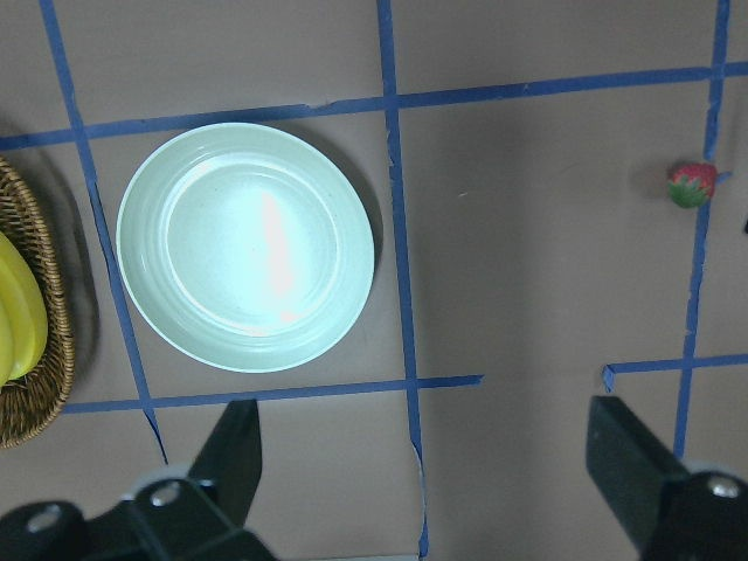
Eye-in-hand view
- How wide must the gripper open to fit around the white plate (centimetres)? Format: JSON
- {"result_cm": 19.9}
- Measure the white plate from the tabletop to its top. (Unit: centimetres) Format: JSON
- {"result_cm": 2.0}
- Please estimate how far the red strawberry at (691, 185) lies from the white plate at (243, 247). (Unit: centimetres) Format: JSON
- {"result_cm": 34.1}
